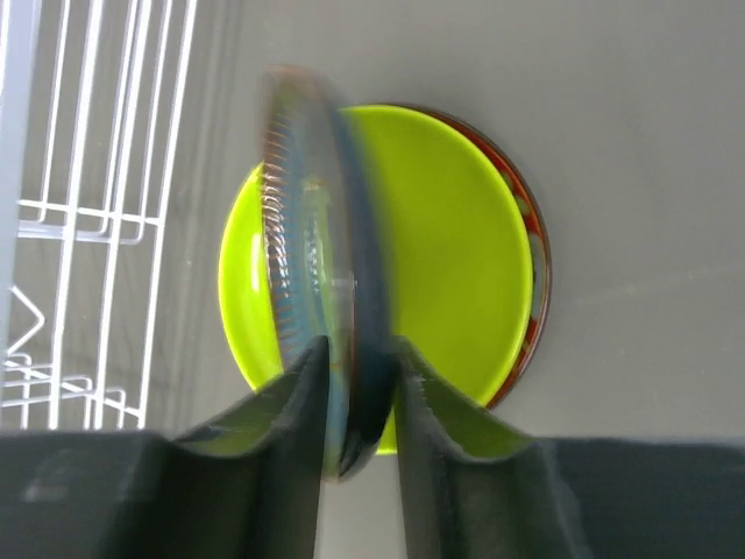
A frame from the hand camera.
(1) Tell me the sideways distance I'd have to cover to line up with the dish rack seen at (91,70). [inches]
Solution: 7.3 in to the left
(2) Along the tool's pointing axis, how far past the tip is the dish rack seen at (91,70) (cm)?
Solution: roughly 22.6 cm
